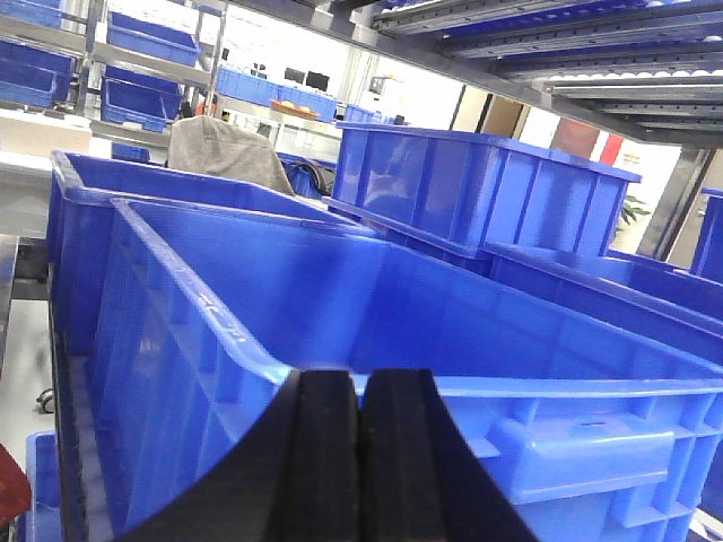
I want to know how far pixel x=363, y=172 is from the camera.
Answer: That's 40.1 inches.
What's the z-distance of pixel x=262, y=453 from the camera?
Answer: 3.4 inches or so.
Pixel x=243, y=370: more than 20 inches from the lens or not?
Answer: No
